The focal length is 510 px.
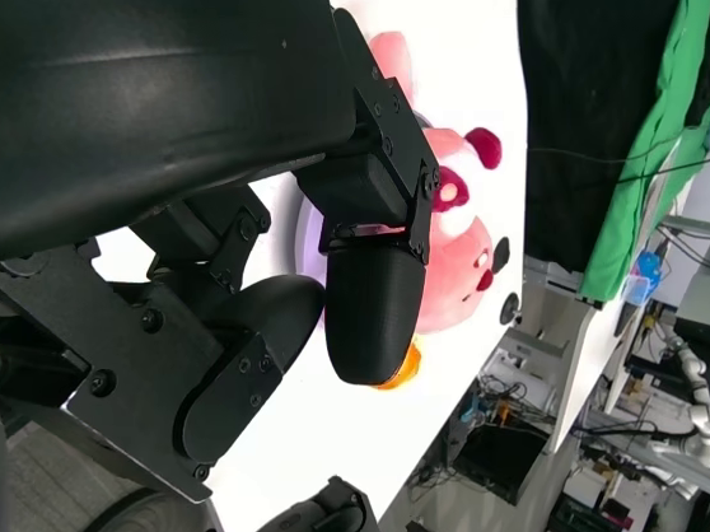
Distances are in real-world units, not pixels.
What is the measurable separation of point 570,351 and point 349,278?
57.42 inches

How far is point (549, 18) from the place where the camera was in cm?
81.3

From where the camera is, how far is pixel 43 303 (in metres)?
0.07

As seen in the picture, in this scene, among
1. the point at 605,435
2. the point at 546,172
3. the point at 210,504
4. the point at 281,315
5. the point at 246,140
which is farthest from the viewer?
the point at 605,435

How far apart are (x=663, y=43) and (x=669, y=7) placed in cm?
5.2

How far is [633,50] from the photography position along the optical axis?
782 millimetres

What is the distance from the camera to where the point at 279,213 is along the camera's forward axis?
36.0cm

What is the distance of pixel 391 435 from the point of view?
2.094ft

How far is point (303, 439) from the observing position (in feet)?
1.58

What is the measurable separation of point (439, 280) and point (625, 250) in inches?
30.44

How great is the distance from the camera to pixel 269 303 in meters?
0.12

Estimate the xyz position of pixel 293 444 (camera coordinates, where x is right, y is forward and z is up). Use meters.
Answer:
(-0.058, 0.471, -0.168)

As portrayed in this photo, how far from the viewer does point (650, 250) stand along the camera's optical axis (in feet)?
5.07

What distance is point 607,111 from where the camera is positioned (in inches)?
33.59

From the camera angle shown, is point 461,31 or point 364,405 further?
point 364,405

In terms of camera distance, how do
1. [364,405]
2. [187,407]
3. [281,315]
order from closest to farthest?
[187,407] < [281,315] < [364,405]

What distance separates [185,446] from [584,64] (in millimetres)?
919

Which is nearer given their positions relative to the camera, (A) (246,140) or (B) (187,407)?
(A) (246,140)

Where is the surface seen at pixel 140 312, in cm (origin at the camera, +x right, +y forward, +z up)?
(-3.6, 8.6, -0.8)

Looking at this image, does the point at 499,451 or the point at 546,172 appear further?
the point at 499,451

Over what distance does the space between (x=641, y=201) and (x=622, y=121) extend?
19.1 cm

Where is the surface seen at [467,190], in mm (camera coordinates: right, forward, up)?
(80, 359, 54)
